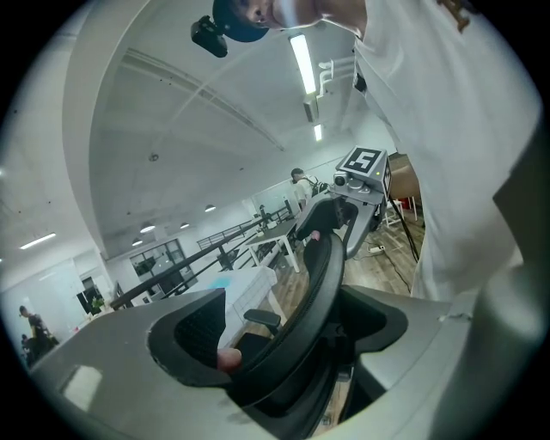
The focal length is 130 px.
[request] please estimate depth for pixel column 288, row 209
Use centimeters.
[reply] 539.9 centimeters, roughly.
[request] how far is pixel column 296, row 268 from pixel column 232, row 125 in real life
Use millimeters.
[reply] About 3322 millimeters apart.
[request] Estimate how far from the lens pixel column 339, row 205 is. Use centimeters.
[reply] About 22.2 centimeters from the camera.
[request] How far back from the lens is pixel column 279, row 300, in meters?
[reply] 1.552 meters or so.
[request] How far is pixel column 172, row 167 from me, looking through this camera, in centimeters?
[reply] 299.8 centimeters.
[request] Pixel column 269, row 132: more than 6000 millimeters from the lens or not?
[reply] no
